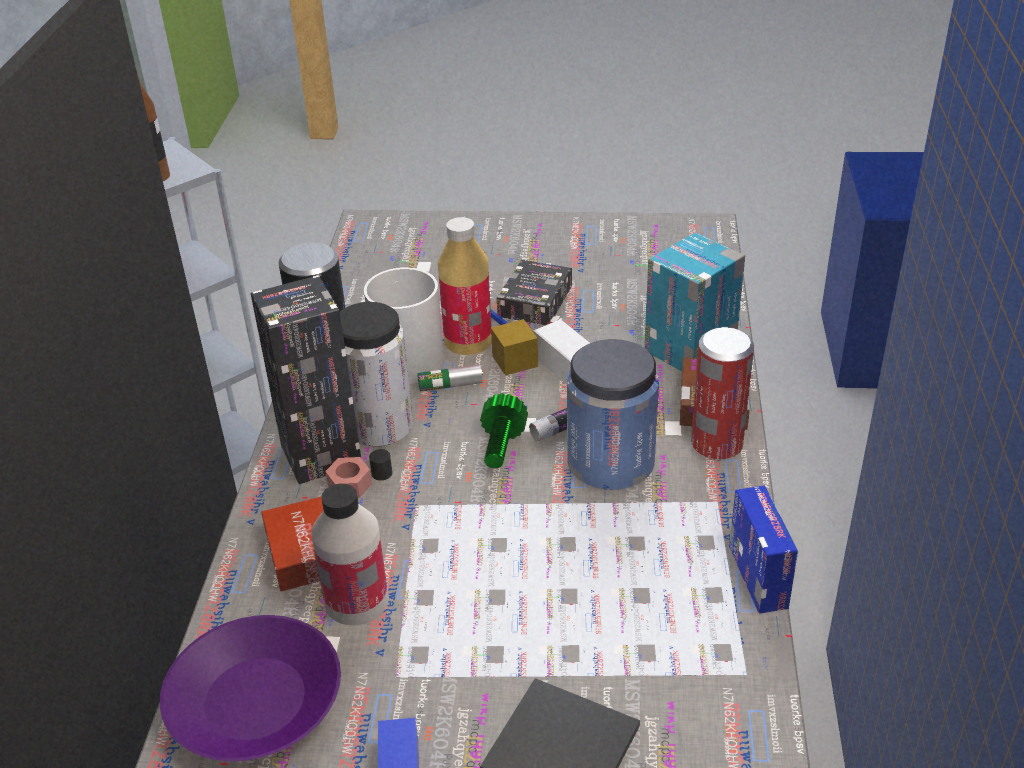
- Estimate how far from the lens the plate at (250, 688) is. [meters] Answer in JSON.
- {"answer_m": 1.01}
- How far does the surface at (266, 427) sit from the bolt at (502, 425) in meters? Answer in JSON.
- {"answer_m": 0.26}
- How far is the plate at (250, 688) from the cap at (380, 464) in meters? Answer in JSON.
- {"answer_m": 0.27}
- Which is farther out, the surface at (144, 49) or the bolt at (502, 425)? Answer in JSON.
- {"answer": "surface at (144, 49)"}
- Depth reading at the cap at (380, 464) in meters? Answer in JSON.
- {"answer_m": 1.20}
